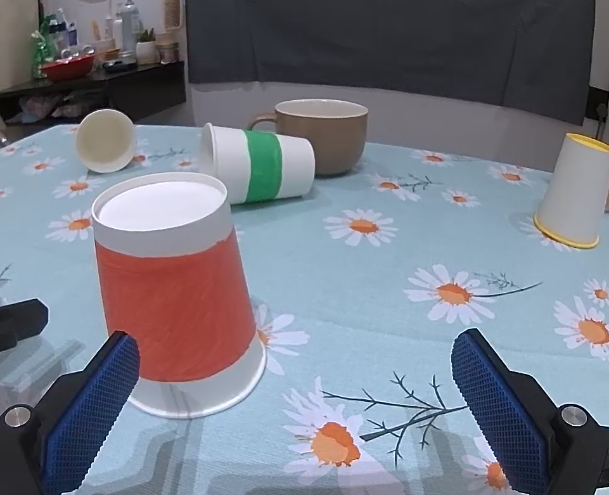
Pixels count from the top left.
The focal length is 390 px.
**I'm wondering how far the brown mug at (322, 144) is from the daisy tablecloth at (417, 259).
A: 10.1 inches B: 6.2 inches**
B

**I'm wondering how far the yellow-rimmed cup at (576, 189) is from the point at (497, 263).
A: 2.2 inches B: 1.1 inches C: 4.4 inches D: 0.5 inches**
C

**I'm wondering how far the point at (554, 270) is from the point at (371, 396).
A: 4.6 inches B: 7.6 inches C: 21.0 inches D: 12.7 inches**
B

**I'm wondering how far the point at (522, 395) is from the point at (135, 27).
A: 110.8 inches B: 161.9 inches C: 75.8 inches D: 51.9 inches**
D

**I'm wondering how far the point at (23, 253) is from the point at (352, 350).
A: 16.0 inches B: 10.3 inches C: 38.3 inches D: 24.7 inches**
B

